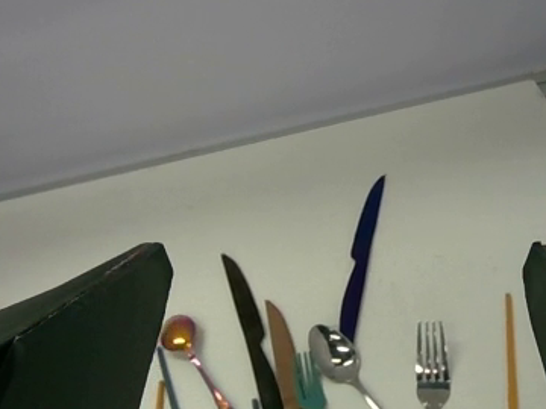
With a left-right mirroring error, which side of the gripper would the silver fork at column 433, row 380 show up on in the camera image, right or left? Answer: left
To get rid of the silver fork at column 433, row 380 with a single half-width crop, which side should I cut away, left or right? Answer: right
